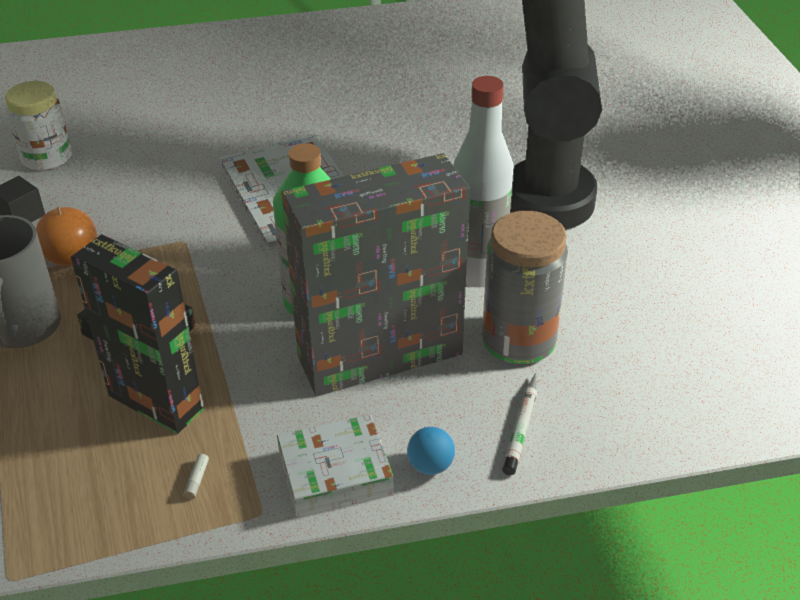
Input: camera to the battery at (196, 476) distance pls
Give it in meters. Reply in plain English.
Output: Somewhere near 0.964 meters.
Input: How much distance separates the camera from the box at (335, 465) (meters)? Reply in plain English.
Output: 0.951 meters from the camera.
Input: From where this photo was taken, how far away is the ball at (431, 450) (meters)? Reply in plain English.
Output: The camera is 0.949 meters from the ball at (431, 450).
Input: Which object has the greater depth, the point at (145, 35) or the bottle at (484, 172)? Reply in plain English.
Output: Looks like the point at (145, 35).
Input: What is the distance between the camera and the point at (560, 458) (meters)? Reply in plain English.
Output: Depth: 0.990 meters.
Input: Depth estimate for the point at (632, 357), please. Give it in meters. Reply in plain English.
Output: Close to 1.084 meters.
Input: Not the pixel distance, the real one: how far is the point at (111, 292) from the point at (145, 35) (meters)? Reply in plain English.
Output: It comes to 0.759 meters.
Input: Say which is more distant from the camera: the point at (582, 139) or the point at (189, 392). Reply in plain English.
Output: The more distant is the point at (582, 139).
